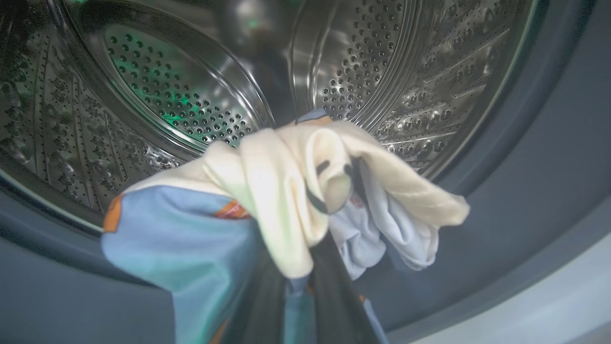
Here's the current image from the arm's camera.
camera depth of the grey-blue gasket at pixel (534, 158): 4.6 inches
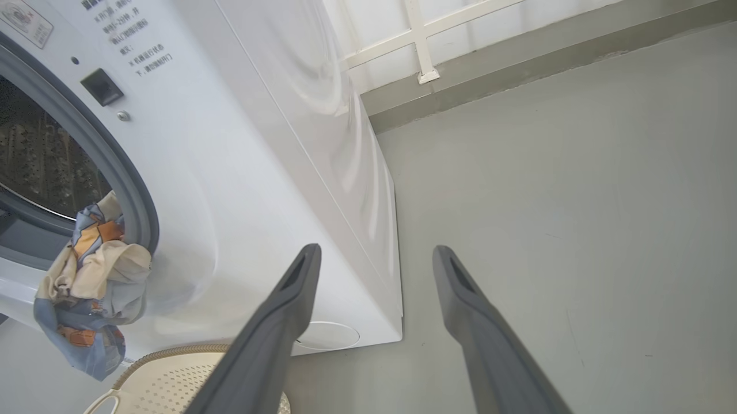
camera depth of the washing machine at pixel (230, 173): 8.5 inches
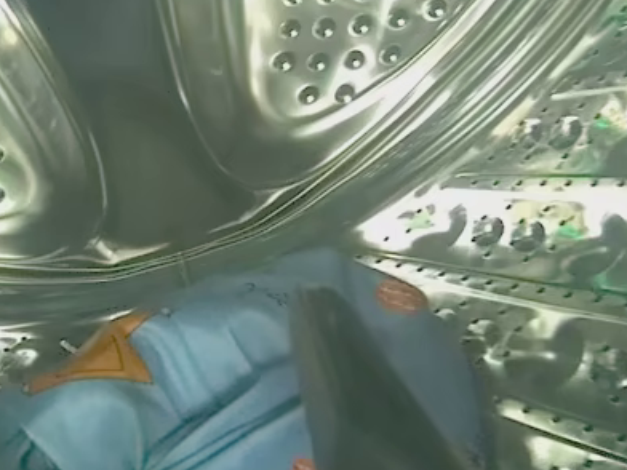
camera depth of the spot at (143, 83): 12.6 inches
